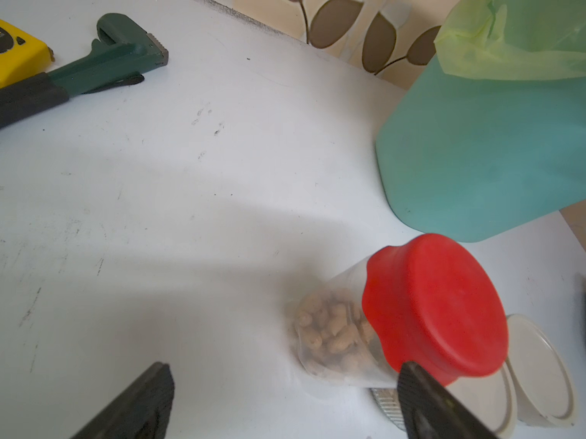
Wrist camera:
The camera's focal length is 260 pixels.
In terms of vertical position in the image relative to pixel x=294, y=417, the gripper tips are further up.
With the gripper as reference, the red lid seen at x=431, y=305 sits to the right.
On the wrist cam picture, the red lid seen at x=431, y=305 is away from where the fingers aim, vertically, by 8 millimeters up.
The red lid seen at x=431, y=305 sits 115 millimeters from the camera.
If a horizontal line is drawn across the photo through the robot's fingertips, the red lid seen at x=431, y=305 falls above it.
